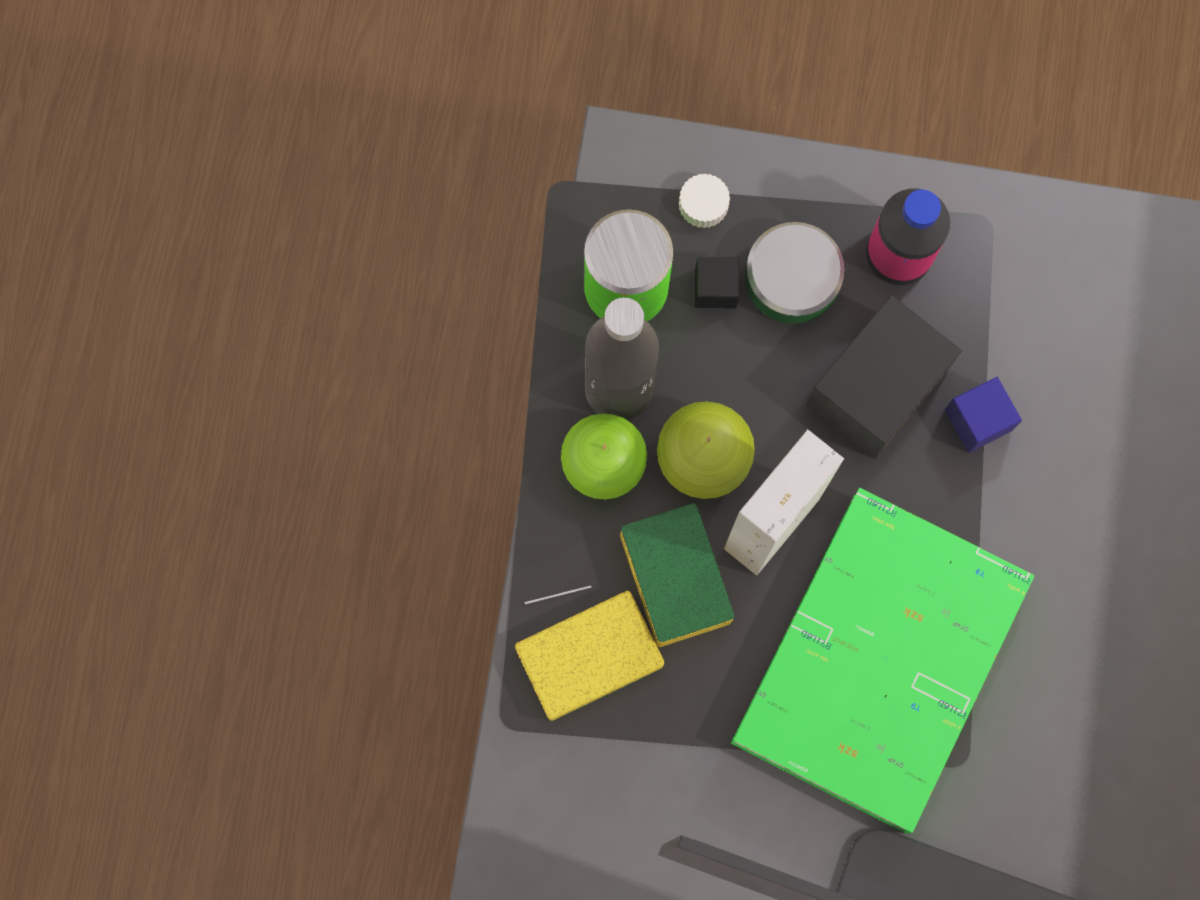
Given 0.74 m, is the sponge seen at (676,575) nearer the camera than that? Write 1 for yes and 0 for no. 0
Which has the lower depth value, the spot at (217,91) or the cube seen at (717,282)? the cube seen at (717,282)
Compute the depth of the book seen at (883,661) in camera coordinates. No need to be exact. 1.7 m
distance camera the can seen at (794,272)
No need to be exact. 1.8 m
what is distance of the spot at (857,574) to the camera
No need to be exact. 1.7 m
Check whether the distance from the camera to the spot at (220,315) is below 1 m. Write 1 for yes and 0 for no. 0
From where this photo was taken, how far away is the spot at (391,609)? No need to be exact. 2.6 m
